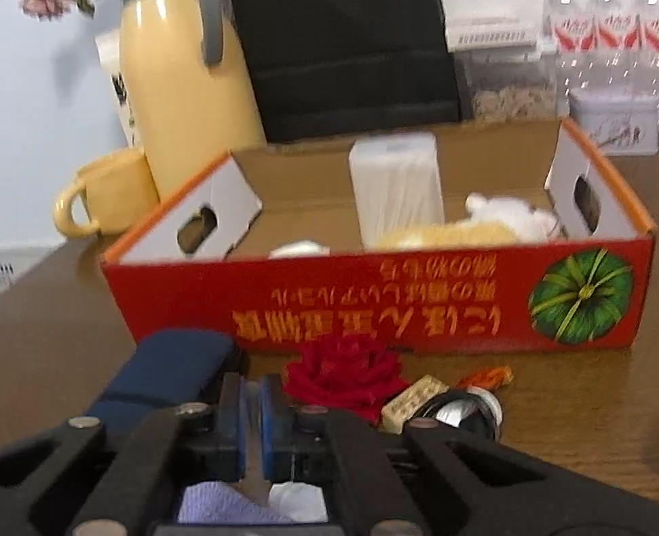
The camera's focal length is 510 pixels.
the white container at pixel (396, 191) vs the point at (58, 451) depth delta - 290 mm.
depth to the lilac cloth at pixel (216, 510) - 160 mm.
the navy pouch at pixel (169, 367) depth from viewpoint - 262 mm.
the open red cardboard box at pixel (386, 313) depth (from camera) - 269 mm.
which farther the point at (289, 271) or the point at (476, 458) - The point at (289, 271).
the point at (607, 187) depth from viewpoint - 285 mm.
